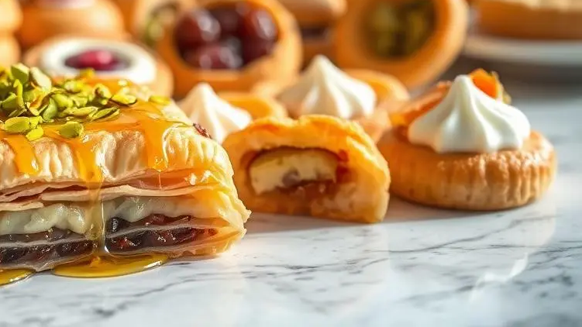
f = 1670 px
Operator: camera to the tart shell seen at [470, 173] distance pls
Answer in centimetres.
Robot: 54.2 cm
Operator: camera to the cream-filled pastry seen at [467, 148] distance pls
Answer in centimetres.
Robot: 54.7 cm
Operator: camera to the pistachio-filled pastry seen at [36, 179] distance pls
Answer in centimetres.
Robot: 49.7 cm
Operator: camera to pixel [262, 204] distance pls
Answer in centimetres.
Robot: 54.8 cm
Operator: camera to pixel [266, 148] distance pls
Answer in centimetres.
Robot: 54.5 cm
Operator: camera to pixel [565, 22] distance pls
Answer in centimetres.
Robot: 68.8 cm
